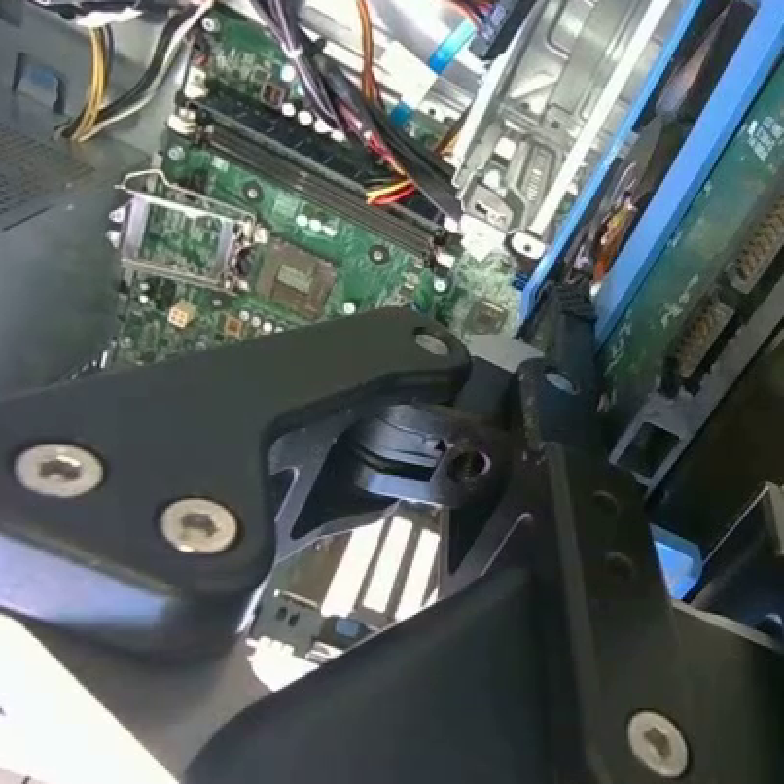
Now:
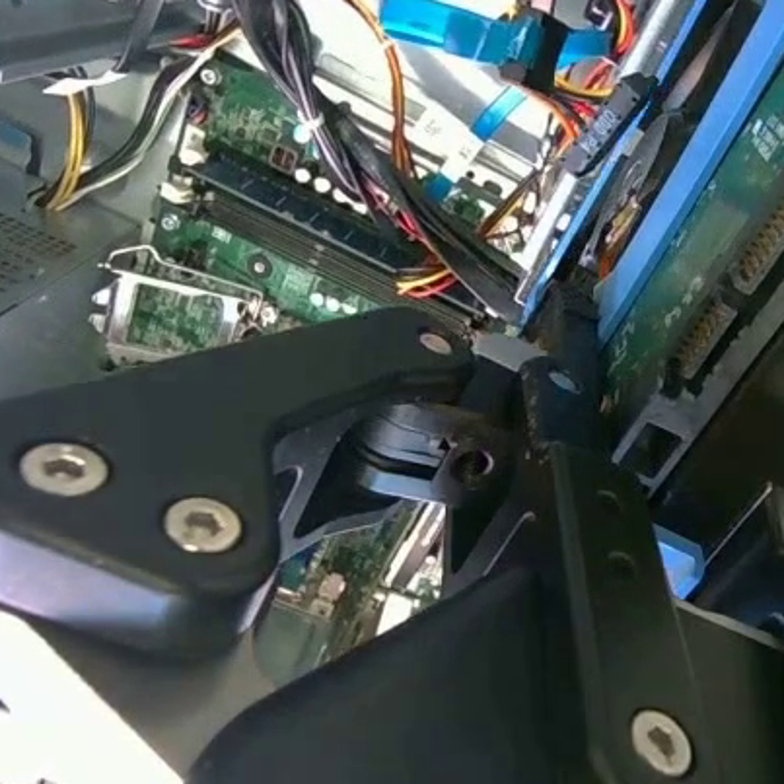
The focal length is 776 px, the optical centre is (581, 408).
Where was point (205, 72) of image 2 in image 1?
[206, 21]
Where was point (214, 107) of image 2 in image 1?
[214, 52]
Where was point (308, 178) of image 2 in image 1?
[293, 111]
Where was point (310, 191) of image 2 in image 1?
[295, 124]
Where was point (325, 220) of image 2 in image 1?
[308, 148]
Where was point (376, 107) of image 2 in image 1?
[349, 52]
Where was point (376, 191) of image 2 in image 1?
[349, 116]
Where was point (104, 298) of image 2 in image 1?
[119, 216]
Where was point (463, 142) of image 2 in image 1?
[421, 78]
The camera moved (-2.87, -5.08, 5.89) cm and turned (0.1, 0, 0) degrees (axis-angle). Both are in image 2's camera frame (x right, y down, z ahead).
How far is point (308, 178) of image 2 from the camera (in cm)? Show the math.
Same point in image 1: (293, 111)
Lens distortion: small
Without the rotation = (293, 111) rotated by (-0.1, 0, 0) degrees = (293, 113)
Disparity in y = 113 − 178 = -65 px
Pixels from centre = 113 − 408 = -295 px
Depth = (focal length × move down − pixels from centre × move ahead) ÷ disparity = (776 × (-5.08) − (-295) × 5.89) ÷ (-65) = (-3942.08 − (-1737.55)) ÷ (-65) = -2204.53 ÷ (-65) = 33.9 cm
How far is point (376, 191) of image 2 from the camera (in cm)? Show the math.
Same point in image 1: (349, 116)
Lens distortion: small
Without the rotation = (349, 116) rotated by (-0.1, 0, 0) degrees = (349, 118)
Disparity in y = 118 − 191 = -73 px
Pixels from centre = 118 − 408 = -290 px
Depth = (focal length × move down − pixels from centre × move ahead) ÷ disparity = (776 × (-5.08) − (-290) × 5.89) ÷ (-73) = (-3942.08 − (-1708.1)) ÷ (-73) = -2233.98 ÷ (-73) = 30.6 cm
